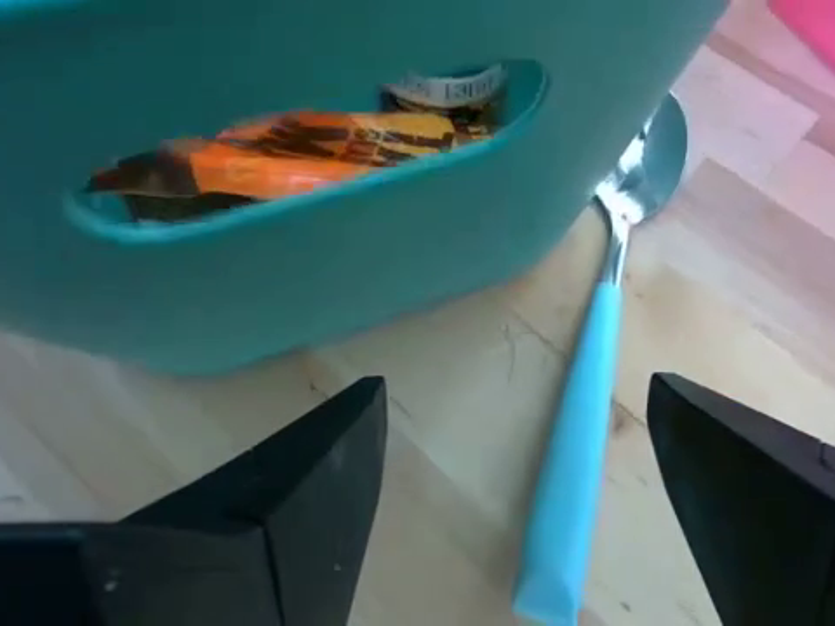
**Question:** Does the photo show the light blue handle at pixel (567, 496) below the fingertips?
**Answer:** yes

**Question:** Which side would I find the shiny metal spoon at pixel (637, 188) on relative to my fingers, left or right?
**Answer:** right

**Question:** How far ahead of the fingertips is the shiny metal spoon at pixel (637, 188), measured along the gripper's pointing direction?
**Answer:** 8.6 cm

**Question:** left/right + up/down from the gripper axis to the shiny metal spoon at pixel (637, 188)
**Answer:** right 3.9 cm and up 2.9 cm

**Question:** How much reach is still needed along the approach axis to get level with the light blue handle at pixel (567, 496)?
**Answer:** 1.2 cm

